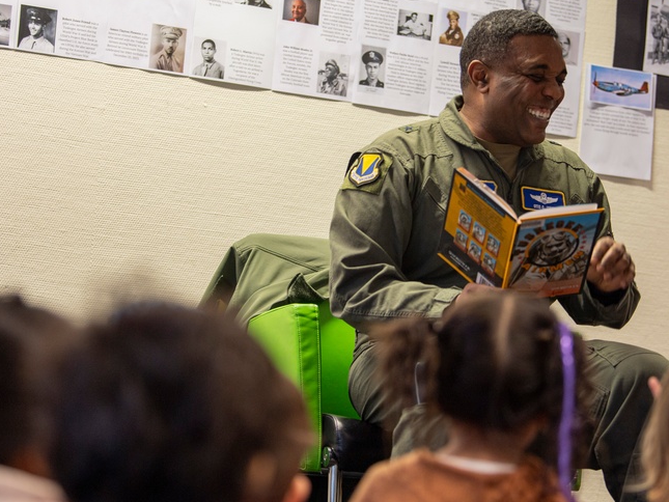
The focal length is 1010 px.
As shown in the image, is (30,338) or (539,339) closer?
(30,338)

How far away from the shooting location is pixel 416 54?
2770 millimetres

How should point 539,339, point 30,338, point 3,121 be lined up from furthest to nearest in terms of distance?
point 3,121
point 539,339
point 30,338

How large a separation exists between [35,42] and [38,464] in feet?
5.45

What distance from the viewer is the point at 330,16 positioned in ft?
8.87

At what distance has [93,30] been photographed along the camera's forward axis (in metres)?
2.55

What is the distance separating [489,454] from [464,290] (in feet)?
1.96

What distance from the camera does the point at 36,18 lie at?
2517 mm

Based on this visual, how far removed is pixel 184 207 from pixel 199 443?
1855mm

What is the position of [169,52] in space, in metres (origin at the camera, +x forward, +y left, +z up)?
(2.60, 0.42, 0.51)

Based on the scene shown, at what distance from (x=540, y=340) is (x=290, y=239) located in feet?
4.10

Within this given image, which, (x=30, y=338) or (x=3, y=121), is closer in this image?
(x=30, y=338)

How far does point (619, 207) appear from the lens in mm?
2903

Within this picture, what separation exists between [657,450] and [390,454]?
74 cm

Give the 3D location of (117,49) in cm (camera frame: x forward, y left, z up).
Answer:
(257, 55, 51)

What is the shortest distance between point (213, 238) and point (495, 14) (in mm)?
912

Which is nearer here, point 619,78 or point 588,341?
point 588,341

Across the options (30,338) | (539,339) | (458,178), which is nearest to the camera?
(30,338)

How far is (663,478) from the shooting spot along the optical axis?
1278 mm

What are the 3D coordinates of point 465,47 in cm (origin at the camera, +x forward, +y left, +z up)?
(244, -32, 50)

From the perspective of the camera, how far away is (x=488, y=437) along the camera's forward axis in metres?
1.27

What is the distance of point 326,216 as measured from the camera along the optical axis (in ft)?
8.94

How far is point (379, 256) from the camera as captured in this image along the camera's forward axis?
2102 millimetres
